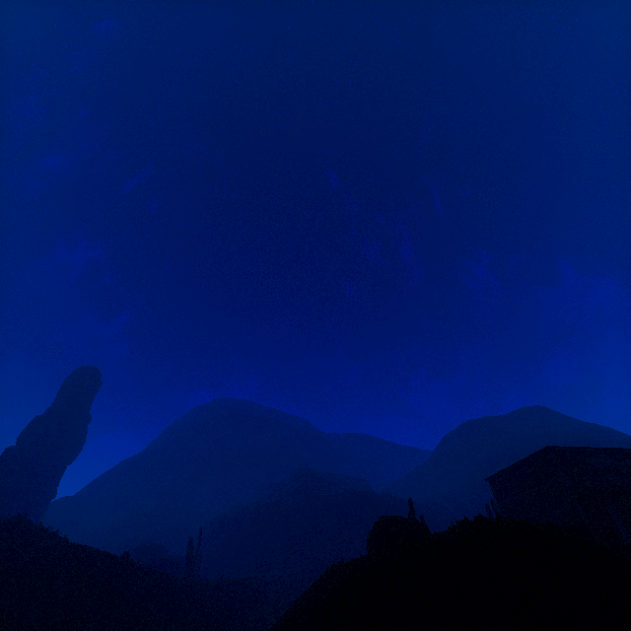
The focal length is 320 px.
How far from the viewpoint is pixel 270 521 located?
49094mm

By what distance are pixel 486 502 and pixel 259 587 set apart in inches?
1488

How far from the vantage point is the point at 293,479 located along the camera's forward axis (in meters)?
61.3

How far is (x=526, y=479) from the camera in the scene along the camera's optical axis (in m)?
25.3

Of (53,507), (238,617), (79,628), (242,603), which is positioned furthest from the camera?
(53,507)

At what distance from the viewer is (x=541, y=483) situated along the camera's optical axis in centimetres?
2397

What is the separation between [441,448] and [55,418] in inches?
3132

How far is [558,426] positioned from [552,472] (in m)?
51.0

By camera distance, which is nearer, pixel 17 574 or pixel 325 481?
pixel 17 574

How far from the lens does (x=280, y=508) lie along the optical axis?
51.2 metres

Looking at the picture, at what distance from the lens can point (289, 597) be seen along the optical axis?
34.2 meters

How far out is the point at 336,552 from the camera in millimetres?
41094

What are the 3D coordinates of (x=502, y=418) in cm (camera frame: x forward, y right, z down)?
(6988, 4138, 2282)

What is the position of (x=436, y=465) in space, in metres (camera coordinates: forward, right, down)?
(67.56, 25.86, 32.20)

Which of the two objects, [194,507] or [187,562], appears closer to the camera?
[187,562]

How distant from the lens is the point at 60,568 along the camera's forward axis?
22.0 m

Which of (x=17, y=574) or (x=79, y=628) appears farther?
(x=17, y=574)

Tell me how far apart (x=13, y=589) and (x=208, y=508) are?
190 ft

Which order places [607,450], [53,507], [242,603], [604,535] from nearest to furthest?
1. [604,535]
2. [607,450]
3. [242,603]
4. [53,507]

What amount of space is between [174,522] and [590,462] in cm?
6487

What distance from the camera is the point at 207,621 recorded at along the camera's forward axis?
82.9 ft

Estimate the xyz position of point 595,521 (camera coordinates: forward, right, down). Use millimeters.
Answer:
(20641, 18351, 13449)

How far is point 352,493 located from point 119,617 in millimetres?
37102
